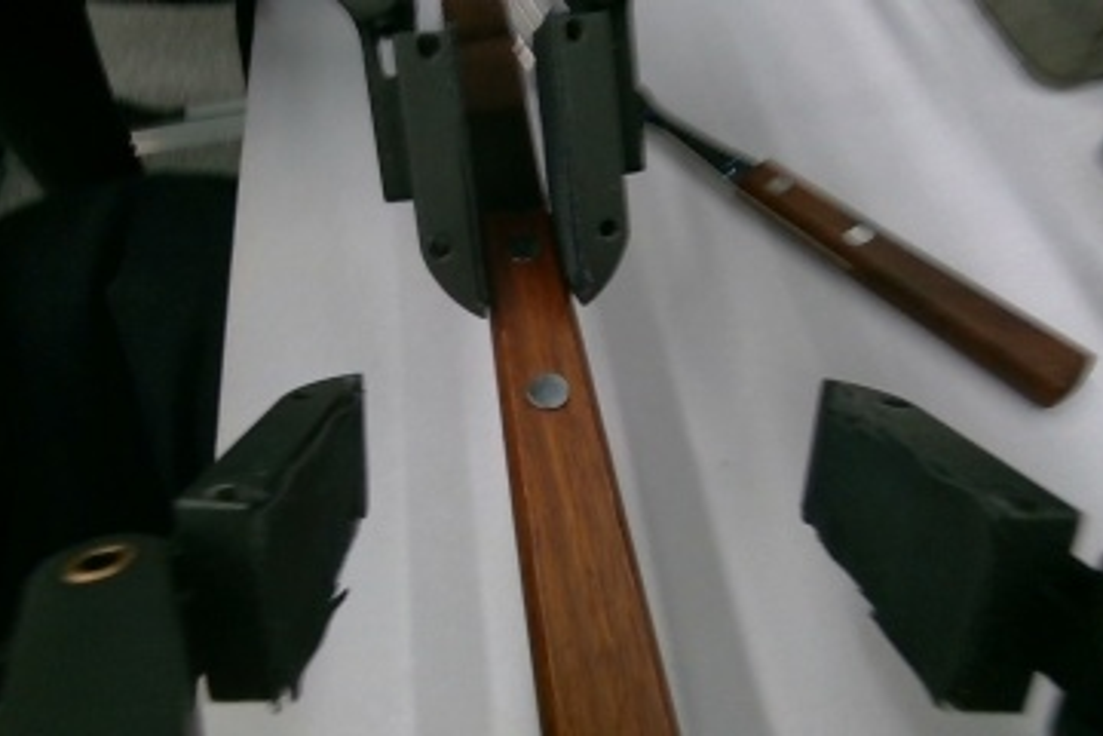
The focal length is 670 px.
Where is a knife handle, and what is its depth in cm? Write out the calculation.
Location: (1037, 360)
Edge pixels: (735, 181), (1077, 386)
Span in the image = √((1077 - 735)² + (386 - 181)²) = 399 px
Real span ≈ 9.8 cm
Depth = focal length · real span / span in the image = 670 · 9.8 / 399 = 16.5 cm
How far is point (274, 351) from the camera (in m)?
0.189
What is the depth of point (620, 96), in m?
0.098
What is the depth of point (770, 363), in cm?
17.5
